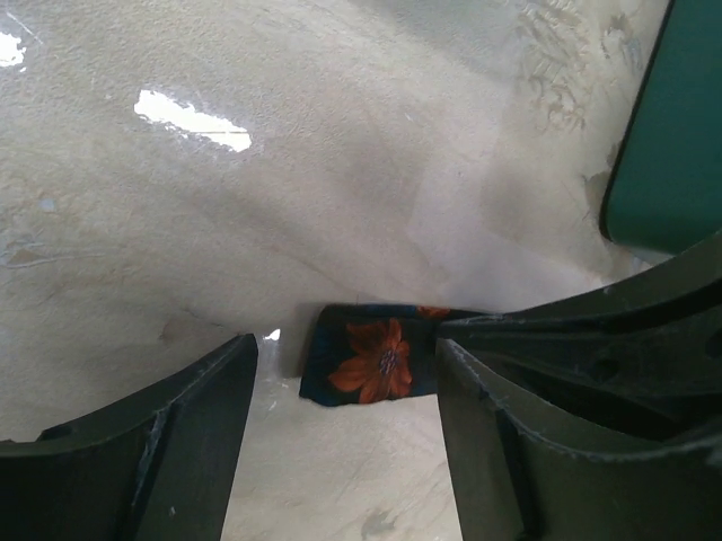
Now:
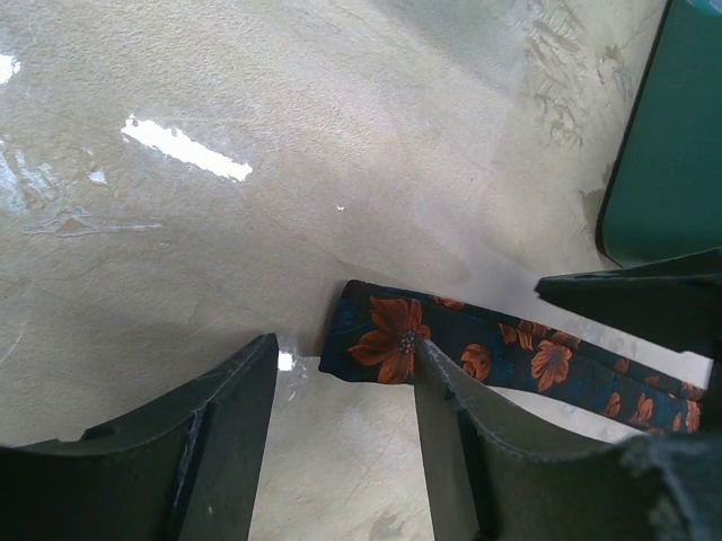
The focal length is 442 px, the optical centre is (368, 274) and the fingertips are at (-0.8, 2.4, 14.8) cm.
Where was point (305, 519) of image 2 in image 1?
[293, 520]
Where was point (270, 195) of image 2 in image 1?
[236, 208]
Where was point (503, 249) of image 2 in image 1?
[497, 243]
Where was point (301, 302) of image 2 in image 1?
[277, 313]
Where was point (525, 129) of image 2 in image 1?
[518, 114]
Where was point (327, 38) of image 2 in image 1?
[290, 36]
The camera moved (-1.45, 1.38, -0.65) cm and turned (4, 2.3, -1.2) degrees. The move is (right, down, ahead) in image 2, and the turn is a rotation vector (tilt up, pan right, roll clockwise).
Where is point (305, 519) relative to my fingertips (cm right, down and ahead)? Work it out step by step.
Match in image 1: (293, 520)
Lens distortion: small
Without the rotation = (293, 520) rotated by (-4, -2.3, 1.2) degrees = (265, 562)
Parallax in y = 562 − 519 = 43 px
Pixels from centre = 562 − 274 = 288 px
Depth = (focal length × move down − pixels from centre × move ahead) ÷ parallax = (442 × 1.38 − 288 × (-0.65)) ÷ 43 = (609.96 − (-187.2)) ÷ 43 = 797.16 ÷ 43 = 18.5 cm
Right of the camera ≈ -2.7 cm
Down from the camera ≈ 10.4 cm
From the fingertips = (right, down, depth) − fingertips = (-2.7, 10.4, 18.5) − (-0.8, 2.4, 14.8) = (-1.9, 8.0, 3.7) cm
Is that point where the fingertips would close? no
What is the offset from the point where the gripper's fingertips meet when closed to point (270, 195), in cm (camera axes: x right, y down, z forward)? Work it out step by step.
Match in image 1: (236, 208)
Lens distortion: small
Without the rotation = (236, 208) rotated by (-4, -2.3, 1.2) degrees = (219, 236)
Parallax in x = 219 − 270 = -51 px
Pixels from centre = 219 − 368 = -149 px
Depth = (focal length × move right − pixels from centre × move ahead) ÷ parallax = (442 × (-1.45) − (-149) × (-0.65)) ÷ (-51) = (-640.9 − 96.85) ÷ (-51) = -737.75 ÷ (-51) = 14.5 cm
Right of the camera = (x − centre x) × depth ÷ focal length = (270 − 368) × 14.5 ÷ 442 = -3.2 cm
Down from the camera = (y − centre y) × depth ÷ focal length = (195 − 274) × 14.5 ÷ 442 = -2.6 cm
From the fingertips = (right, down, depth) − fingertips = (-3.2, -2.6, 14.5) − (-0.8, 2.4, 14.8) = (-2.4, -5.0, -0.3) cm
Is that point where the fingertips would close? no
